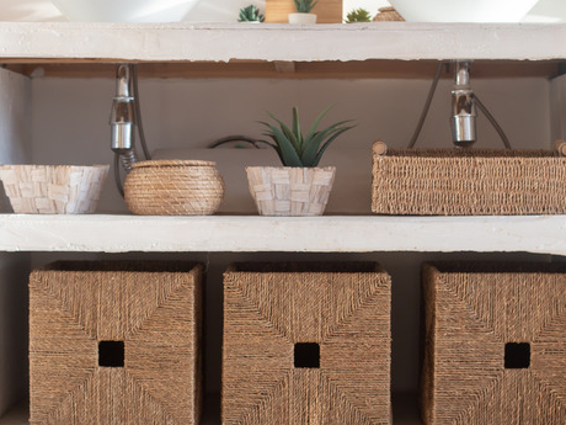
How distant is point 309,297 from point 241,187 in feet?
1.23

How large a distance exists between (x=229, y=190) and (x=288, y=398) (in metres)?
0.49

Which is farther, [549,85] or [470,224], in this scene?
[549,85]

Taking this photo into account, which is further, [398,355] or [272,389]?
[398,355]

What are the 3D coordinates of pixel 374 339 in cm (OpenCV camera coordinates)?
(17, 23, 164)

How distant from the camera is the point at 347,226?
5.21 feet

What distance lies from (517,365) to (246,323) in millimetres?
582

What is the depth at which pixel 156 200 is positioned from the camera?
1.64 metres

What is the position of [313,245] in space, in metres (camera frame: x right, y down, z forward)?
(0.05, 0.06, 1.59)

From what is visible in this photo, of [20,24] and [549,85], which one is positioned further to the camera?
[549,85]

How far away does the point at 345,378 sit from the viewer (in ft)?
5.38

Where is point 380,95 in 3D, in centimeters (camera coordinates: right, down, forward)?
(23, -27, 203)

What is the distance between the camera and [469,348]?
1.65 metres

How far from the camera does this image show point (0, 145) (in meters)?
1.80

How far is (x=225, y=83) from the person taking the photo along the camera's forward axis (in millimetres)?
2032

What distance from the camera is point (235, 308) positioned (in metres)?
1.64

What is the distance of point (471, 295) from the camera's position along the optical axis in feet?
5.40

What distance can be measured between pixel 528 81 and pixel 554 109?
0.29ft

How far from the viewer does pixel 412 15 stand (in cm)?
170

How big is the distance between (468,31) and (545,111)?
0.52 meters

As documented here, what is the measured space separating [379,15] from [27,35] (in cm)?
71
